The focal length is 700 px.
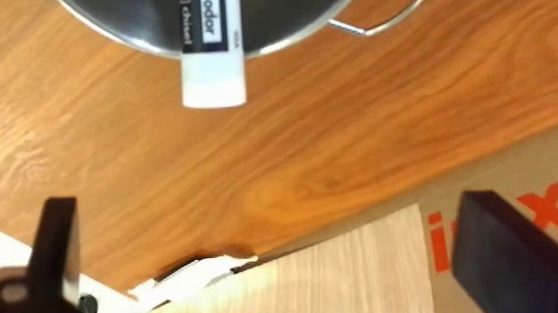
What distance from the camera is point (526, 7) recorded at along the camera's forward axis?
27.9cm

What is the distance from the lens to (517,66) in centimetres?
30.1

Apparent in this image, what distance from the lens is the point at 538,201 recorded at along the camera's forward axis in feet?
1.047

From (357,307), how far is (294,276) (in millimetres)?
47

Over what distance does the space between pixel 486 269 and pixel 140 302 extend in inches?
13.80

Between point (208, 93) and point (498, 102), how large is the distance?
16.6 cm

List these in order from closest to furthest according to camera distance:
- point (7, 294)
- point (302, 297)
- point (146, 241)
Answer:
1. point (7, 294)
2. point (302, 297)
3. point (146, 241)

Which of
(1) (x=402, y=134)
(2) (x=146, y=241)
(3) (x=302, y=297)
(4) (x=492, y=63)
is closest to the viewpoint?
(4) (x=492, y=63)

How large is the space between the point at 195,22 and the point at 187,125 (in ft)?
0.500

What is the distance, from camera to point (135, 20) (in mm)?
219

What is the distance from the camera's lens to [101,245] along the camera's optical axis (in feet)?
1.405

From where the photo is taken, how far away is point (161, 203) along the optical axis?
1.284 ft

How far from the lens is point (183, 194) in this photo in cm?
38.4

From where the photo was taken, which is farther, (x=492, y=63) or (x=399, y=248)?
(x=399, y=248)

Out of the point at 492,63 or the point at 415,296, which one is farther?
the point at 415,296

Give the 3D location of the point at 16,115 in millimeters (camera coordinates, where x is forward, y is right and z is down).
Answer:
(340, -134, -21)

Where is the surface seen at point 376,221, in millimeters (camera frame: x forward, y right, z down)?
(374, 48, 33)

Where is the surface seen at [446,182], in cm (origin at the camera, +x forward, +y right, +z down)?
(35.5, 7.8, 1.2)

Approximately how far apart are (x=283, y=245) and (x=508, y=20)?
0.184 m

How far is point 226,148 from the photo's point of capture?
0.352m

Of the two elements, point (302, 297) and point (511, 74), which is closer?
point (511, 74)

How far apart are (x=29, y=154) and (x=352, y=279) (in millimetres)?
182

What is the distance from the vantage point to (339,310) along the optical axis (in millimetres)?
363
